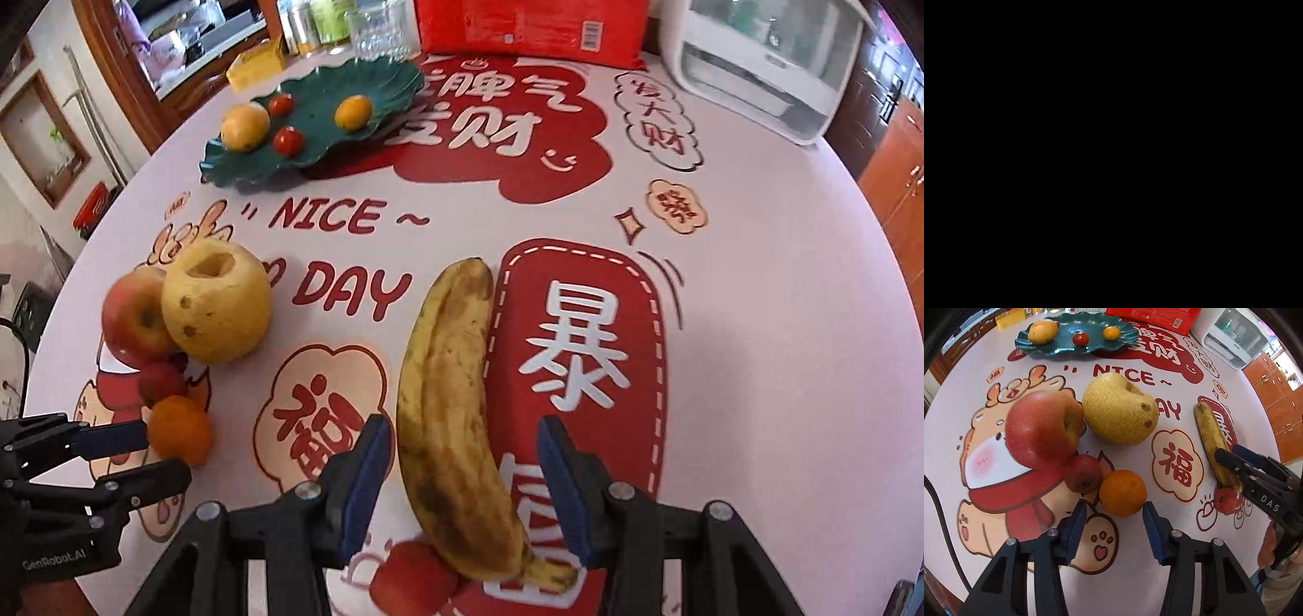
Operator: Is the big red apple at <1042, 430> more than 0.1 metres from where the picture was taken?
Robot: no
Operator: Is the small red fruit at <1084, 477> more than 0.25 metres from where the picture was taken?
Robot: no
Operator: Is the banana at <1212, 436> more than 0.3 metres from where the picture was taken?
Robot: no
